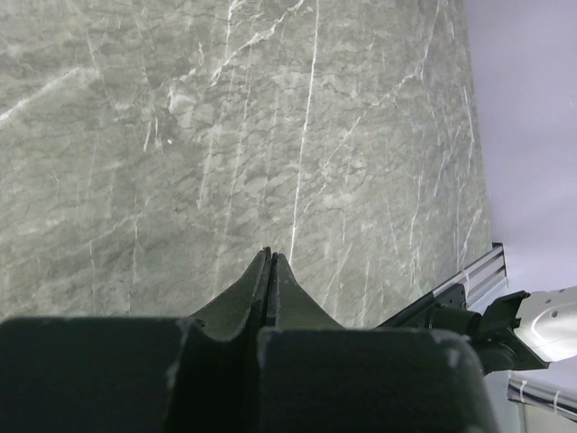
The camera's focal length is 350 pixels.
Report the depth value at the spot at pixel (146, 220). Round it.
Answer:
Looks like 11 in.
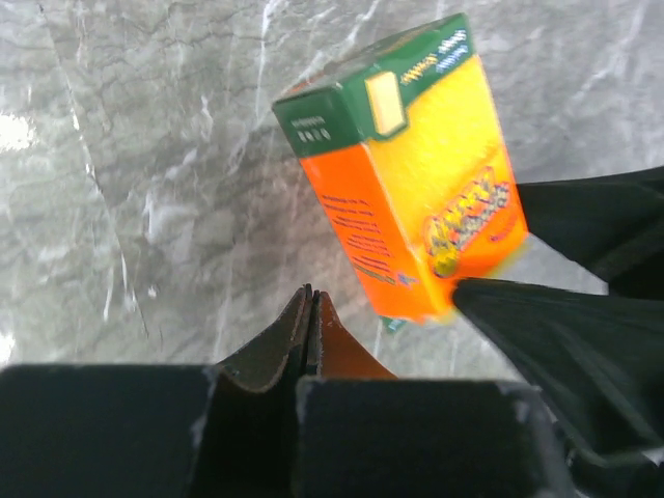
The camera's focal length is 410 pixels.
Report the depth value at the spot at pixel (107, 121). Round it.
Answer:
Looks like 7 in.
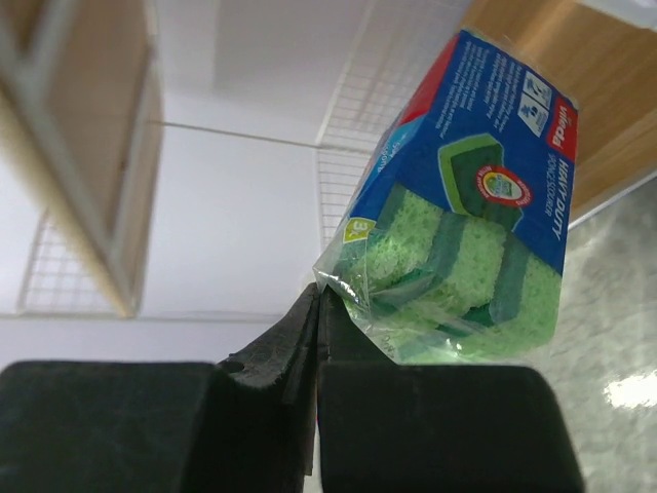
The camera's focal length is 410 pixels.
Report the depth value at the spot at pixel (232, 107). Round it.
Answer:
Looks like 16 in.
